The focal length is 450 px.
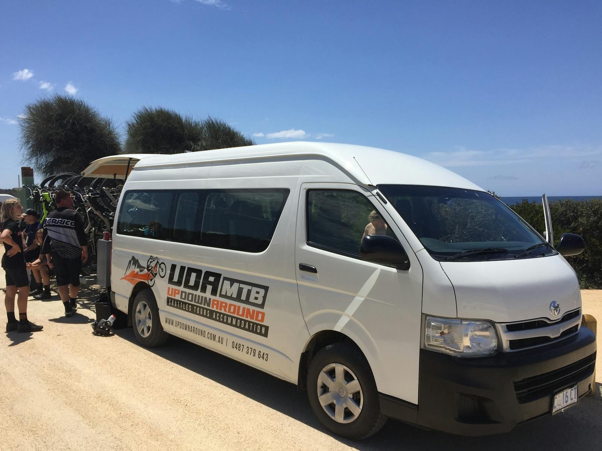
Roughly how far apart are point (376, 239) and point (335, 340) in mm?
1144

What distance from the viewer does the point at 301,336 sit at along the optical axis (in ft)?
13.1

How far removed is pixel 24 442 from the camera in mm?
3707

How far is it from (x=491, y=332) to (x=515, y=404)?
0.50 meters

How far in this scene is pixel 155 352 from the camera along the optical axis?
6031 millimetres

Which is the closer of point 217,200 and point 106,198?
point 217,200

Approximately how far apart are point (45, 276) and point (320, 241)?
24.4 feet

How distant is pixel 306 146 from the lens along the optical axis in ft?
13.9

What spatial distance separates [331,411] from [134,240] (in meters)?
3.83

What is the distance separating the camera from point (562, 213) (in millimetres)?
11477

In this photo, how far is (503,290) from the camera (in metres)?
3.09

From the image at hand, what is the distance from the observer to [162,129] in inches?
993

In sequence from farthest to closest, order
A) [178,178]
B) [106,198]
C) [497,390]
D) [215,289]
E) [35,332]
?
1. [106,198]
2. [35,332]
3. [178,178]
4. [215,289]
5. [497,390]

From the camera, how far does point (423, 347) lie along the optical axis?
315 centimetres

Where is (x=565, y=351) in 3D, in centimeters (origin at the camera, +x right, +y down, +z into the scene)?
(192, 92, 329)

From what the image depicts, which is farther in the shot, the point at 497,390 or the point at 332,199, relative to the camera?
the point at 332,199

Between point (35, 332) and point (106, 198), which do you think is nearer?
point (35, 332)

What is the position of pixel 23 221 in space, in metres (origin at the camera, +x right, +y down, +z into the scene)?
(-6.03, -0.08, 9.87)

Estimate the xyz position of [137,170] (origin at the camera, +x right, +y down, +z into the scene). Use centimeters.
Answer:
(-238, -81, 660)

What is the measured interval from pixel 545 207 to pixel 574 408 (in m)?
1.97

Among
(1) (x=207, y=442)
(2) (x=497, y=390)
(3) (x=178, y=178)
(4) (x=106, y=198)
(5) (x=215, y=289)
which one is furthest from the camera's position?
(4) (x=106, y=198)

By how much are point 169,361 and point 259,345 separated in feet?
6.14

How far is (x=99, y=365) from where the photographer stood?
549 cm
